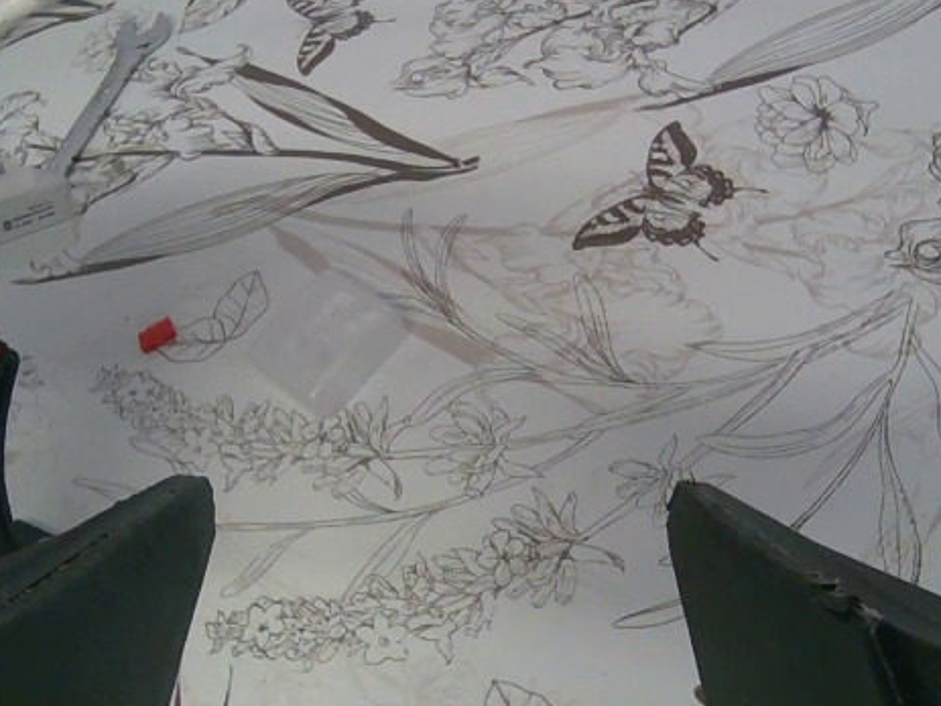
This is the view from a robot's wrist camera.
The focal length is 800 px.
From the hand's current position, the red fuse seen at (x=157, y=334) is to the left.
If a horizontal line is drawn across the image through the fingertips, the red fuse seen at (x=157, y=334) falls above it.
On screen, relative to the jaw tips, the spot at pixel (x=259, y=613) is lower.
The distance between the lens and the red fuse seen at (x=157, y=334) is 41 cm.
